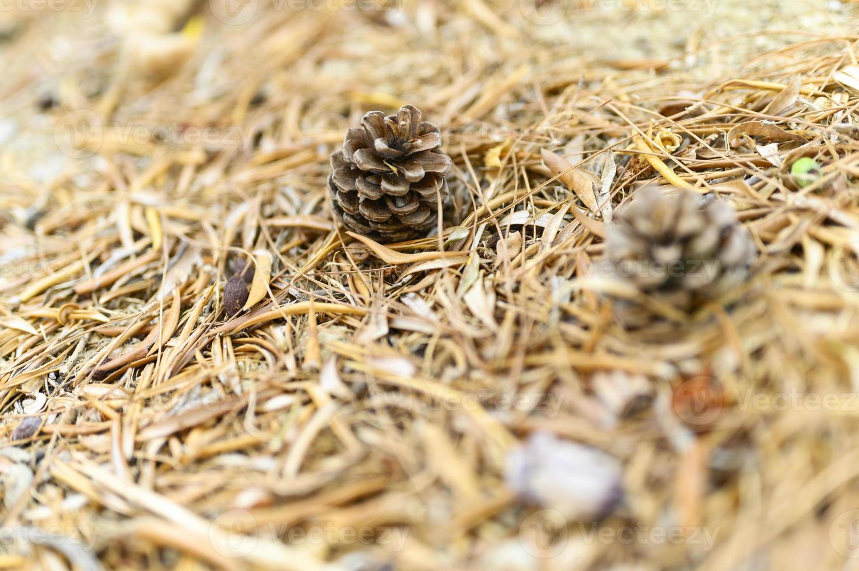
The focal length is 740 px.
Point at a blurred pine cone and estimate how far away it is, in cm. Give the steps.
Pixel: (677, 247)
Edge pixels: (607, 237), (753, 259)
Size in pixels = sqrt((753 - 607)**2 + (259 - 237)**2) = 148 px
True size ~ 4.2 cm
Distance = focal length * true size / size in pixels = 740 * 4.2 / 148 = 21.0 cm
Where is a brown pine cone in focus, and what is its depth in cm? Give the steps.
Pixel: (390, 177)
Edge pixels: (373, 237), (409, 105)
Size in pixels = sqrt((409 - 373)**2 + (237 - 105)**2) = 137 px
True size ~ 5.1 cm
Distance = focal length * true size / size in pixels = 740 * 5.1 / 137 = 27.5 cm
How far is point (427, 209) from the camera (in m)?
0.284
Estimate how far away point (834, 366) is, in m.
0.200
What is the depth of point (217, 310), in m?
0.282
